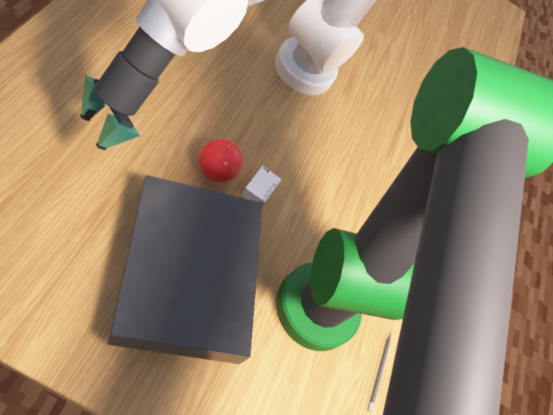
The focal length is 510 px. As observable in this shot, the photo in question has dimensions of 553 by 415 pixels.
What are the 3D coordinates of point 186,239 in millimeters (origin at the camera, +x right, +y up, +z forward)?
(-132, -46, 741)

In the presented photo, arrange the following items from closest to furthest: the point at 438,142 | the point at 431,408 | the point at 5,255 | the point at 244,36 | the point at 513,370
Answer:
the point at 431,408, the point at 438,142, the point at 5,255, the point at 244,36, the point at 513,370

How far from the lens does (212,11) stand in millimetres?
618

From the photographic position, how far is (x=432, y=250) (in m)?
0.426

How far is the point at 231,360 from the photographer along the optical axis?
2.352 feet

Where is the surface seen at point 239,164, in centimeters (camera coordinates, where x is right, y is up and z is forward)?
(-6.0, 7.0, 83.5)

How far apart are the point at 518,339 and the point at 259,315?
1532 mm

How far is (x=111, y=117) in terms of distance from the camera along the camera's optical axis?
67.5cm

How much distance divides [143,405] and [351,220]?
1.553 ft

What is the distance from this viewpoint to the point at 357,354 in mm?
814

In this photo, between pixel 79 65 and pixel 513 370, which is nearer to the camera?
pixel 79 65

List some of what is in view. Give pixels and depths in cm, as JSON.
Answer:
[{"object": "box", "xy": [189, 274], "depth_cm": 71.7}, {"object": "pencil", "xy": [379, 374], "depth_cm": 80.3}]

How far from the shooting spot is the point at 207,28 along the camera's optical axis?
2.100ft

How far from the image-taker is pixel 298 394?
0.749 meters

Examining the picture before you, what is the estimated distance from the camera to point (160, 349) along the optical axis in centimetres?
69.0

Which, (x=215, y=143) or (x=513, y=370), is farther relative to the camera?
(x=513, y=370)

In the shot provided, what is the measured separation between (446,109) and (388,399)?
0.273 meters

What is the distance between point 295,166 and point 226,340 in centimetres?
37.3
